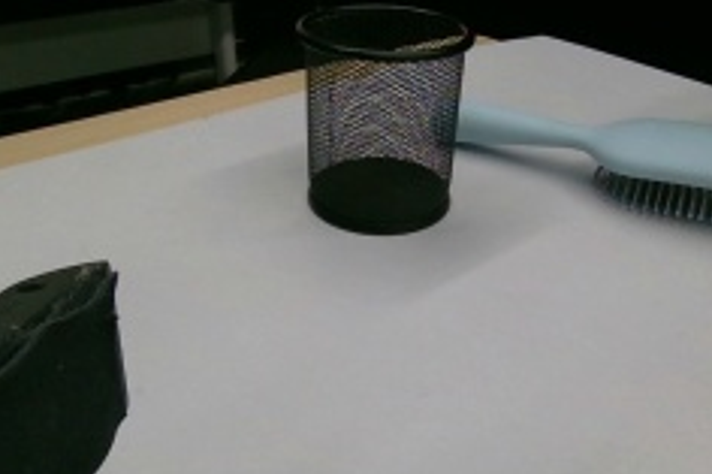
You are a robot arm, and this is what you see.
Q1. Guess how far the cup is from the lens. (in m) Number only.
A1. 0.335

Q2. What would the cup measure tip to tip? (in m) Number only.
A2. 0.128

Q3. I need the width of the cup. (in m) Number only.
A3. 0.076

